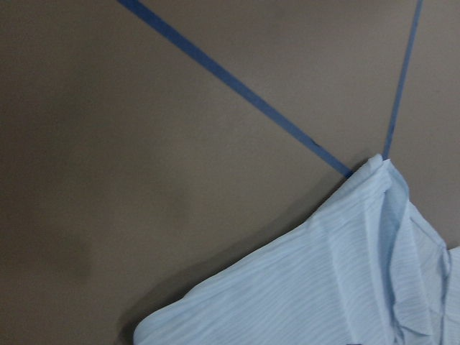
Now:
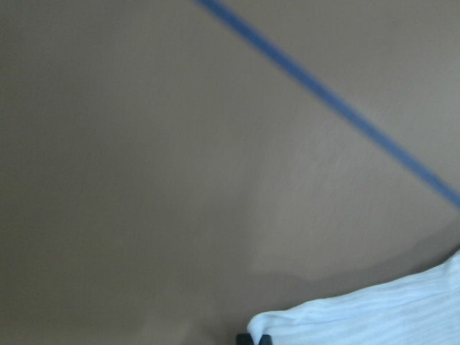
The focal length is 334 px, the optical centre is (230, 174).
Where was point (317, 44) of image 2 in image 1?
out of view
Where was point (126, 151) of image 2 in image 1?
out of view
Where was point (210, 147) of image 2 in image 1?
out of view
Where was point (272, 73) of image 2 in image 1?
out of view
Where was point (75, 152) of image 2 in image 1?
out of view
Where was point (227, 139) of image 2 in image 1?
out of view
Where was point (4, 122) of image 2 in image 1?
out of view
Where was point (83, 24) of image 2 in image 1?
out of view
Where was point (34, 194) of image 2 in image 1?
out of view
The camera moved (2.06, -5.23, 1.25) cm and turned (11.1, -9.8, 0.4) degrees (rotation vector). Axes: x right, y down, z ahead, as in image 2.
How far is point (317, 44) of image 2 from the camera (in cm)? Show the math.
Same point in image 1: out of view, so can't triangulate
Depth ≈ 26.1 cm
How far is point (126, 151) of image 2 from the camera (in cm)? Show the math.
Same point in image 1: out of view, so can't triangulate
Depth ≈ 19.3 cm
